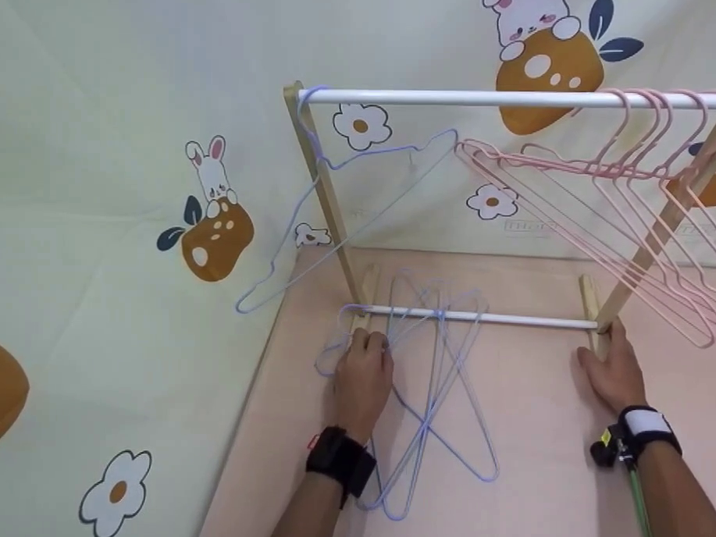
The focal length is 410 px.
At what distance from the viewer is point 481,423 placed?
0.624m

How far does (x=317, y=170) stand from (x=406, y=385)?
1.280ft

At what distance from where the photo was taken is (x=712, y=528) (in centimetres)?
37.8

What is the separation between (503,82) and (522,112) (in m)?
0.045

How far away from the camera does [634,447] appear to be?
48.7 cm

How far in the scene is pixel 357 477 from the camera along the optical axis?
0.524m

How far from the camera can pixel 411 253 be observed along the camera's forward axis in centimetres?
83.6

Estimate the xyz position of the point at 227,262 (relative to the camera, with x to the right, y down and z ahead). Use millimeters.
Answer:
(-189, -9, 631)

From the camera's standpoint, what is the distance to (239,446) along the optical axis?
0.674m

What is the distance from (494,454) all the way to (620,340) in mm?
270

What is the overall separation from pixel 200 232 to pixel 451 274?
1.506 ft

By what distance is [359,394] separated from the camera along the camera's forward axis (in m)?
0.553

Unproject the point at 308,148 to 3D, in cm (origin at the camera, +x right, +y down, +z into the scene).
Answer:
(-5.4, -13.3, 46.3)

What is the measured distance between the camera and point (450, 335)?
2.358ft

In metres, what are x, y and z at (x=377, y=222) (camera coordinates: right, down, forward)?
(0.039, -0.087, 0.773)

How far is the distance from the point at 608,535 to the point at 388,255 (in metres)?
0.573

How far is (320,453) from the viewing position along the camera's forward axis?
1.705ft
